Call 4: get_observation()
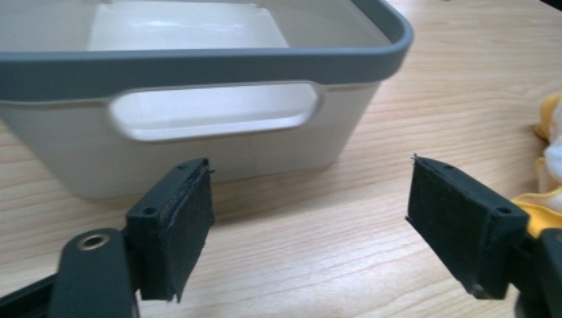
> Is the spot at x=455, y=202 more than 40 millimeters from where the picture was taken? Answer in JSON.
{"estimate": true}
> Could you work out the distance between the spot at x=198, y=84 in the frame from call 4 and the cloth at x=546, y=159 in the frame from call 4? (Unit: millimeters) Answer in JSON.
{"estimate_mm": 218}
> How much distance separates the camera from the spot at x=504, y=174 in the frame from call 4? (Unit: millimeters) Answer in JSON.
{"estimate_mm": 217}
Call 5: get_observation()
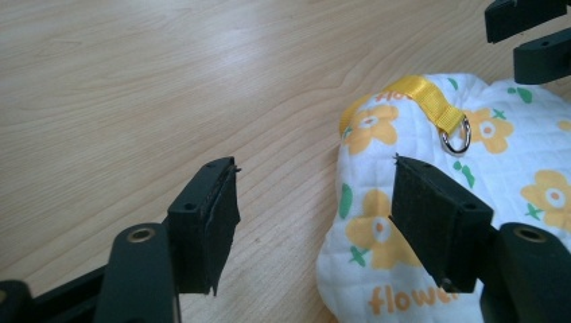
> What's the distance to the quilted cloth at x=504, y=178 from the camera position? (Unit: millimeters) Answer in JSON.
{"estimate_mm": 142}
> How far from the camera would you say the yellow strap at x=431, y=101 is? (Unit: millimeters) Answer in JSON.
{"estimate_mm": 143}
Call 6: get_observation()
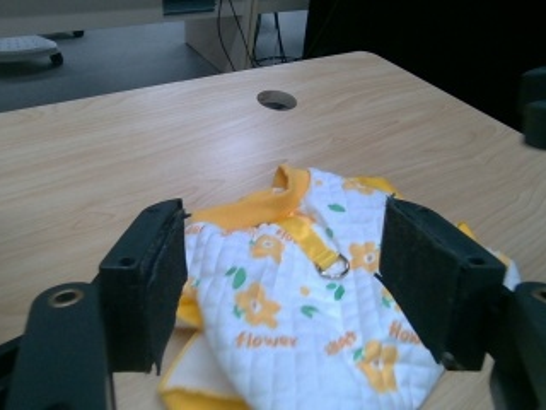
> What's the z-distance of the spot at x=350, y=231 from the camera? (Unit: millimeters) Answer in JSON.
{"estimate_mm": 275}
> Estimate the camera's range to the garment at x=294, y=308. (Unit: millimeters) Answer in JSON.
{"estimate_mm": 216}
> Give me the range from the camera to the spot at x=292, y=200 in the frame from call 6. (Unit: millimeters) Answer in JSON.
{"estimate_mm": 287}
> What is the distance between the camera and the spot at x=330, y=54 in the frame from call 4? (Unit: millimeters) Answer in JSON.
{"estimate_mm": 116}
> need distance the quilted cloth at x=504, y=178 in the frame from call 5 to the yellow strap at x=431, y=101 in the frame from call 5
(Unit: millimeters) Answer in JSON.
{"estimate_mm": 52}
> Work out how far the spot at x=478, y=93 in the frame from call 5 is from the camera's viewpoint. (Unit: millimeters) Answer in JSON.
{"estimate_mm": 171}
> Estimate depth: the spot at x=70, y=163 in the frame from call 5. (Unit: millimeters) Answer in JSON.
{"estimate_mm": 172}
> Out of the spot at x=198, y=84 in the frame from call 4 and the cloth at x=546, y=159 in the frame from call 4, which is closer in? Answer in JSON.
{"estimate": "spot at x=198, y=84 in the frame from call 4"}
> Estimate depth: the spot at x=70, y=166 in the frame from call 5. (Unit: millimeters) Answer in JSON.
{"estimate_mm": 171}
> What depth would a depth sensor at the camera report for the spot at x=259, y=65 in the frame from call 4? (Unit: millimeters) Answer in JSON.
{"estimate_mm": 111}
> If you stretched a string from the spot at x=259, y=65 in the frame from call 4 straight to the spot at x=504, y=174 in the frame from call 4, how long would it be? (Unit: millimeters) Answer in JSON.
{"estimate_mm": 213}
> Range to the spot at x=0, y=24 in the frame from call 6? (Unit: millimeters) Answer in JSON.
{"estimate_mm": 1023}
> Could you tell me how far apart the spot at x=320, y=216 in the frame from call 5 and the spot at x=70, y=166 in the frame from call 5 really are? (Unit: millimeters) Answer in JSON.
{"estimate_mm": 150}
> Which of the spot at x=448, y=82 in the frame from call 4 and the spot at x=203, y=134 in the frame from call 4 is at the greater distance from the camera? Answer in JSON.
{"estimate": "spot at x=448, y=82 in the frame from call 4"}
